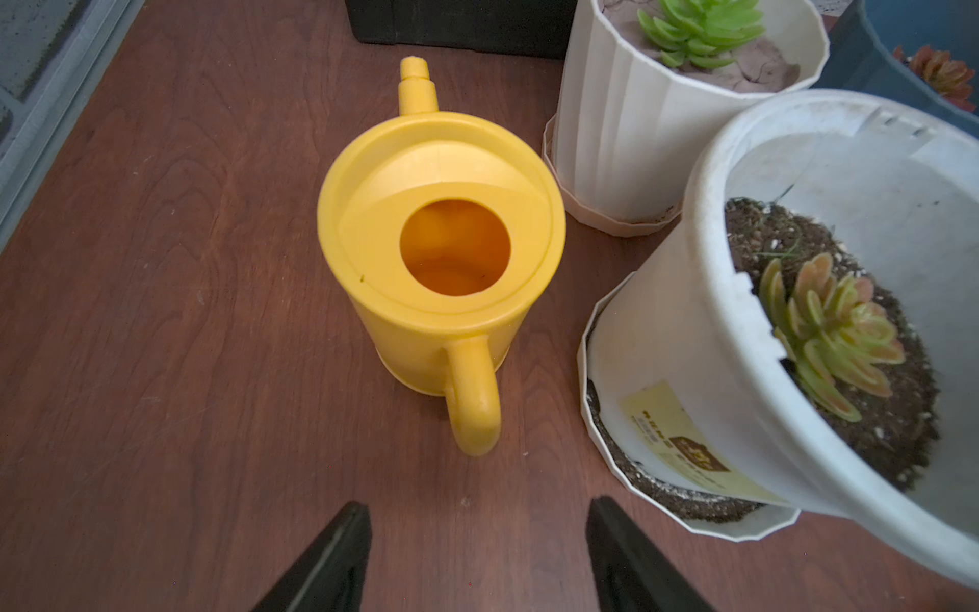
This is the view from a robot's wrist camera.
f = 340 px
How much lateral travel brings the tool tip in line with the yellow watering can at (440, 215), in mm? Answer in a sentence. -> Seen from the wrist camera, the yellow watering can at (440, 215) is offset from the fingertips by 17 millimetres left.
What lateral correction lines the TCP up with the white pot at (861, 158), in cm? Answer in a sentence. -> The off-center distance of the white pot at (861, 158) from the gripper centerline is 17 centimetres right.
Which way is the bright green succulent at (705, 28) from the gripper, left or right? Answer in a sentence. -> The bright green succulent at (705, 28) is positioned to the gripper's right.
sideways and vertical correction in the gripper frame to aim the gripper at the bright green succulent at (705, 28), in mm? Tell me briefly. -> It's 122 millimetres right and 134 millimetres up.
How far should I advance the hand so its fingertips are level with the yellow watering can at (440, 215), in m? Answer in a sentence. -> For the fingertips to be even with the yellow watering can at (440, 215), the arm must advance 0.07 metres.
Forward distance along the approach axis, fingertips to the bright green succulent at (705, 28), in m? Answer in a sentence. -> Counting only the direction the gripper points, the bright green succulent at (705, 28) is ahead of the jaw tips by 0.17 metres.
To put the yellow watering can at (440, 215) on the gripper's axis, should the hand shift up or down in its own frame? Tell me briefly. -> The gripper should go up.
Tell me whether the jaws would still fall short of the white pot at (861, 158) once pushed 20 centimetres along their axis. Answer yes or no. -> No.
